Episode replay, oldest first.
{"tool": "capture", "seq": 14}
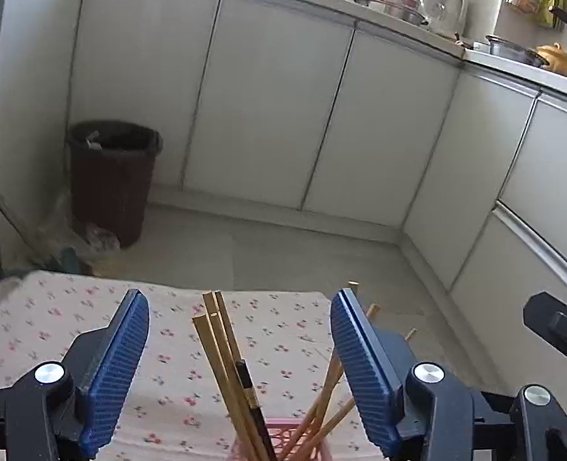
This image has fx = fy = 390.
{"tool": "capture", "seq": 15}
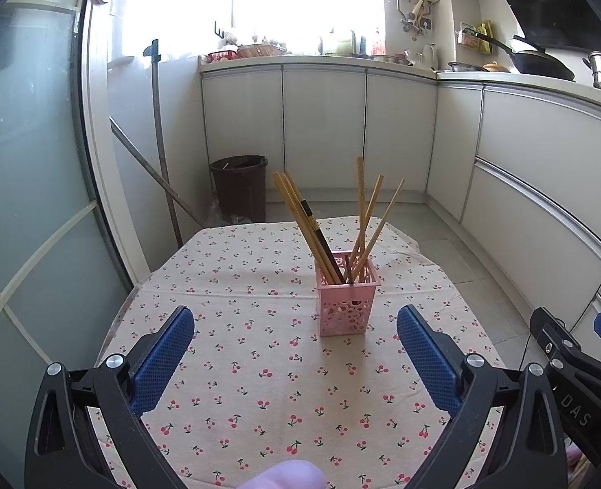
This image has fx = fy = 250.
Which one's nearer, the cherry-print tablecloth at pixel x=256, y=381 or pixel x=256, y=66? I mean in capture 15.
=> Of the cherry-print tablecloth at pixel x=256, y=381 and pixel x=256, y=66, the one in front from the camera's view is the cherry-print tablecloth at pixel x=256, y=381.
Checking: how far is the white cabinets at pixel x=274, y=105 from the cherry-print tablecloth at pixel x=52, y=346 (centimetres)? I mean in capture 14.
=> The estimated distance from the cherry-print tablecloth at pixel x=52, y=346 to the white cabinets at pixel x=274, y=105 is 93 centimeters.
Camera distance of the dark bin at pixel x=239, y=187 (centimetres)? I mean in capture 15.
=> The range from the camera to the dark bin at pixel x=239, y=187 is 100 centimeters.
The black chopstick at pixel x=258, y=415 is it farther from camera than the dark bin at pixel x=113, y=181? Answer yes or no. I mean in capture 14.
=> No.
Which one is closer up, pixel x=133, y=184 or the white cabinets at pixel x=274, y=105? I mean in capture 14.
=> Pixel x=133, y=184 and the white cabinets at pixel x=274, y=105 differ in depth, and the closer of them is pixel x=133, y=184.
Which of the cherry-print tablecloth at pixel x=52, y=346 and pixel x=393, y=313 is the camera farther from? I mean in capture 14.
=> Ranking the cherry-print tablecloth at pixel x=52, y=346 and pixel x=393, y=313 by depth, the farther comes out as pixel x=393, y=313.
